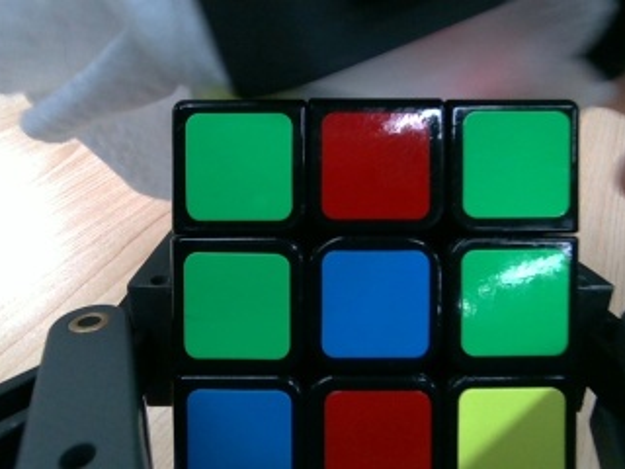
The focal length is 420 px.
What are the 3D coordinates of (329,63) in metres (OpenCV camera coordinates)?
(0.002, -0.023, 0.057)

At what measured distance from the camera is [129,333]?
0.232 ft

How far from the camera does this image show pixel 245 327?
69mm

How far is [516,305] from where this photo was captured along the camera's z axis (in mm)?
68

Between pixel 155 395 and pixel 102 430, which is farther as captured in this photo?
pixel 155 395

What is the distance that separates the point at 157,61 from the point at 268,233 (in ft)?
0.100

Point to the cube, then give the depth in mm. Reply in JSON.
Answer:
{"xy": [374, 294], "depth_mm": 69}

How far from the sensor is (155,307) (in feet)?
0.255

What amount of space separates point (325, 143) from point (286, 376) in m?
0.038

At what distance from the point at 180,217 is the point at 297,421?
39 mm

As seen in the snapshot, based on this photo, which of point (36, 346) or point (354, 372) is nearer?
point (354, 372)

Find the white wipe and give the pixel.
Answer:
(84, 67)

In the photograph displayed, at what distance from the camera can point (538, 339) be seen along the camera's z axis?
6.8 cm

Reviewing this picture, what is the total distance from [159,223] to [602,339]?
0.193 meters

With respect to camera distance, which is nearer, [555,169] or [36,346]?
[555,169]

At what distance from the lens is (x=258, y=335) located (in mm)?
69

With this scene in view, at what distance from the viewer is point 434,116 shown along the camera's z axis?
2.59 inches

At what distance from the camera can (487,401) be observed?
6.9 centimetres

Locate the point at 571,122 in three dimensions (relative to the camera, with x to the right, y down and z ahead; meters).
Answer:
(0.041, -0.018, 0.068)
